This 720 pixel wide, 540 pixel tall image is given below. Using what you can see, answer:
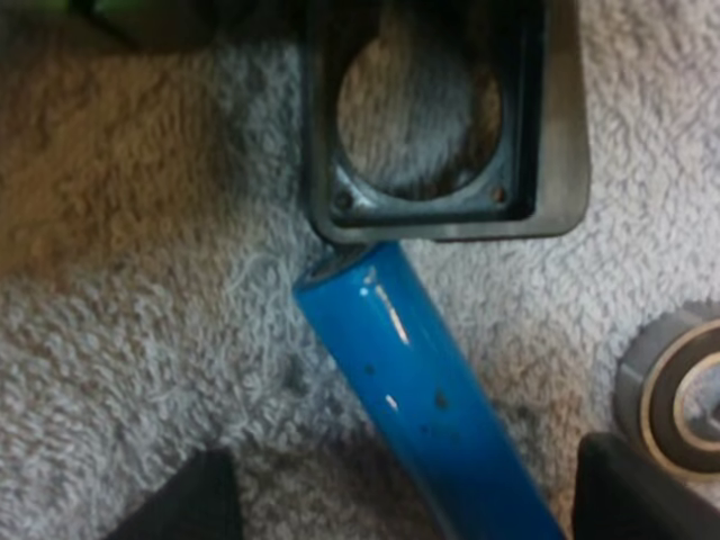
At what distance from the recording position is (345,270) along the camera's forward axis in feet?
0.314

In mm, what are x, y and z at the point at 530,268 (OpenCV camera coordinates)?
(27, -2, 117)

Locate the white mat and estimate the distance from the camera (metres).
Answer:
(136, 339), 0.109 metres

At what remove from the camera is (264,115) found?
10.4 cm

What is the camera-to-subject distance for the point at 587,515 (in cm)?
9.6

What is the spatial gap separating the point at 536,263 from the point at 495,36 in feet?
0.126

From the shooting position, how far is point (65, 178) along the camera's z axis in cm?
10.1

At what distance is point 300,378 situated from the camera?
0.115 m

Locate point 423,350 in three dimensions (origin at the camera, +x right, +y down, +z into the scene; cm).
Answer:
(0.7, 1.0, 10.0)

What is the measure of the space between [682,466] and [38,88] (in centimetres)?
12.1

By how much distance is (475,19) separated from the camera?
0.324 ft

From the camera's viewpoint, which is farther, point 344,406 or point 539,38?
point 344,406

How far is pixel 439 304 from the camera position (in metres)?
0.115

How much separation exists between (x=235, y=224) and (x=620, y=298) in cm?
6.7

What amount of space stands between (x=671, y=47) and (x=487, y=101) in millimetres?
34

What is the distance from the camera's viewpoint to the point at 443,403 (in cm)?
10.2

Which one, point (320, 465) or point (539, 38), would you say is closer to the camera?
point (539, 38)
